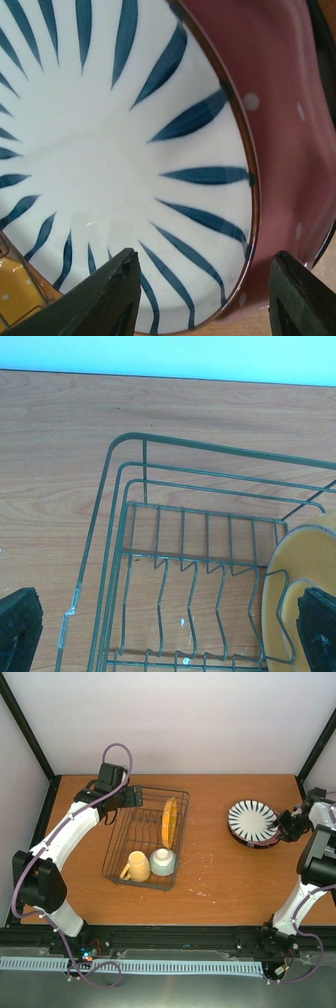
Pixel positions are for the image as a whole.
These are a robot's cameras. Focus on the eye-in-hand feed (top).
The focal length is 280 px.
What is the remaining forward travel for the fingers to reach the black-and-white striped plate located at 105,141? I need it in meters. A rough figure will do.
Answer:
0.05
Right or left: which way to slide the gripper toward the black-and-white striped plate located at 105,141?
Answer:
left
